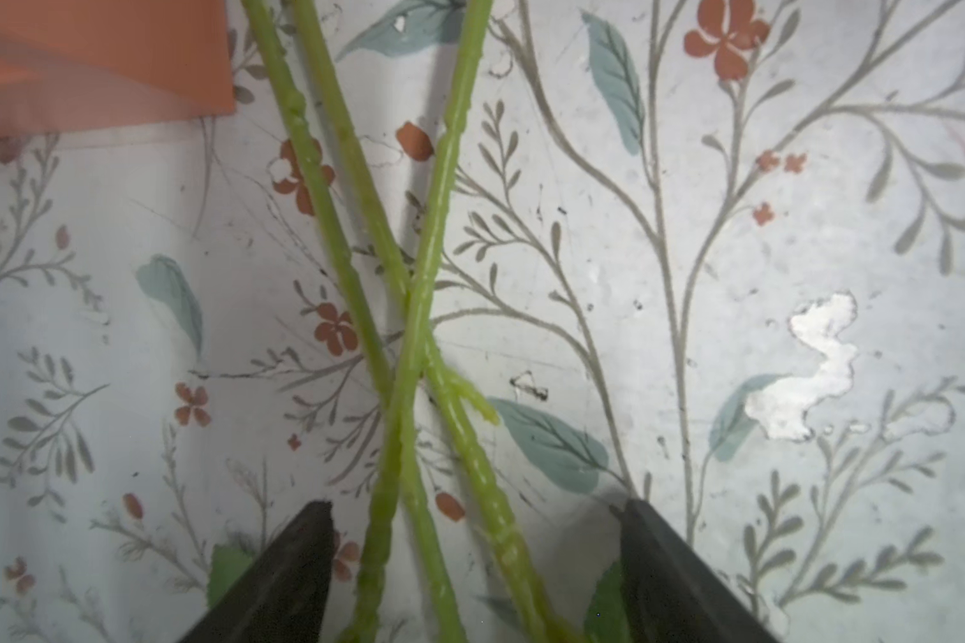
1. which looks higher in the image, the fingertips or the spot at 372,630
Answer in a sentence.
The fingertips are higher in the image.
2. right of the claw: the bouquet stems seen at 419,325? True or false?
false
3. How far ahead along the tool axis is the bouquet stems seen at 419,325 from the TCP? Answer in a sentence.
The along-axis distance from the fingertips to the bouquet stems seen at 419,325 works out to 0.021 m.
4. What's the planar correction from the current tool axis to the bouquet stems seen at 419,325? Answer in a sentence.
The in-plane displacement from the gripper axis to the bouquet stems seen at 419,325 amounts to 0.016 m to the left and 0.035 m up.
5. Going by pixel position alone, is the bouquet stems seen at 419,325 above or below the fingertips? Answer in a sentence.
The bouquet stems seen at 419,325 appears above the fingertips in the image.
